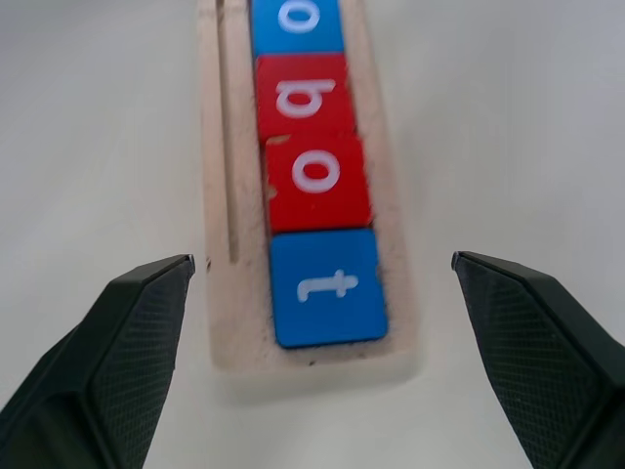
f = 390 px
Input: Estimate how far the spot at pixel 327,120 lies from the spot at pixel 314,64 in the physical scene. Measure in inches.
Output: That's roughly 0.9in.
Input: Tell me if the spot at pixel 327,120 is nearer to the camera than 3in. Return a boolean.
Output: false
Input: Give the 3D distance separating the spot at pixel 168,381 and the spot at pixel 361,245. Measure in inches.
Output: Just about 2.4in.
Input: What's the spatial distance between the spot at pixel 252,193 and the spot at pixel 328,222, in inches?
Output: About 1.0in apart.
